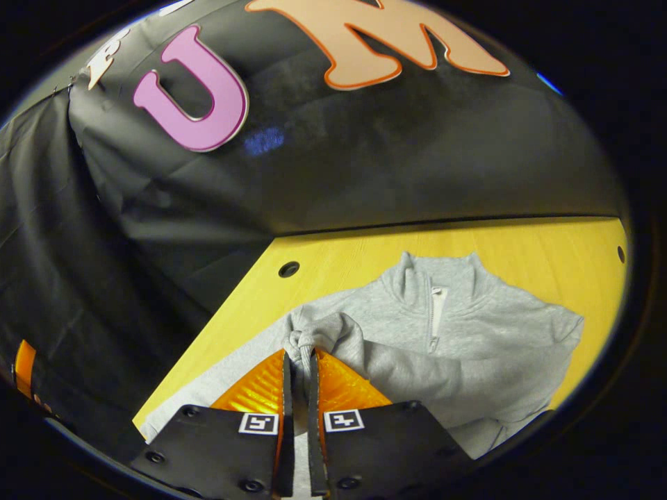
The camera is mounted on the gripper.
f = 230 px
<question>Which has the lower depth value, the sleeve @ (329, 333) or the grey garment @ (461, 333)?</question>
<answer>the sleeve</answer>
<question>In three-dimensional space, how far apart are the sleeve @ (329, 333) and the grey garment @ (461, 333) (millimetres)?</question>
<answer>~207 millimetres</answer>
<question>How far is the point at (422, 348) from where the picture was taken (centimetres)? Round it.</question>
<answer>~25 centimetres</answer>
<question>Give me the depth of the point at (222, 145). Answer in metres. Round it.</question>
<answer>~0.37 metres</answer>
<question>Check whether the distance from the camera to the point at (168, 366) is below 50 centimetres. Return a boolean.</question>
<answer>false</answer>
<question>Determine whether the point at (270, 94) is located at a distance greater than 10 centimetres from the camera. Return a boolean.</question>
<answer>true</answer>
